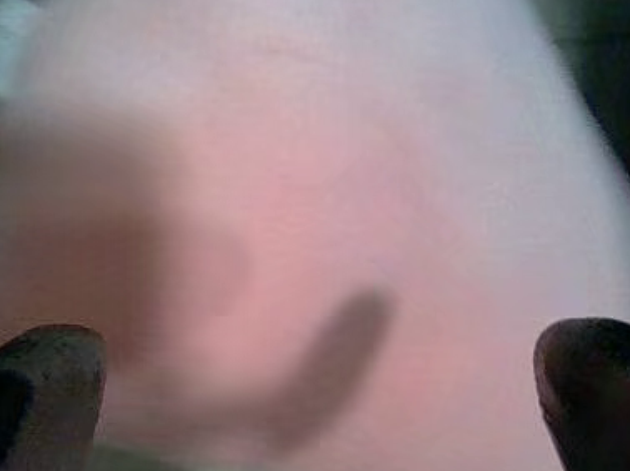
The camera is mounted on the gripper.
Is distance camera to the spot at pixel <50, 328> smaller than 210mm?
Options: No | Yes
Yes
I need the actual distance from the spot at pixel <7, 391> to the spot at pixel <50, 328>, not the on-screen one.
Options: 24mm | 12mm | 102mm | 50mm
24mm
What's the distance to the spot at pixel <7, 391> from the camera position?
Options: 29mm | 72mm | 45mm | 115mm
72mm
What is the Euclidean distance between the spot at pixel <327, 361> and the spot at pixel <332, 403>? [millimeters]
11mm
Find the real distance, not the image one, between the spot at pixel <605, 406> and the spot at pixel <589, 458>. [millimeters]
10mm
Guess how far the spot at pixel <605, 406> is from the lens.
Options: 85mm | 177mm | 367mm | 762mm
85mm
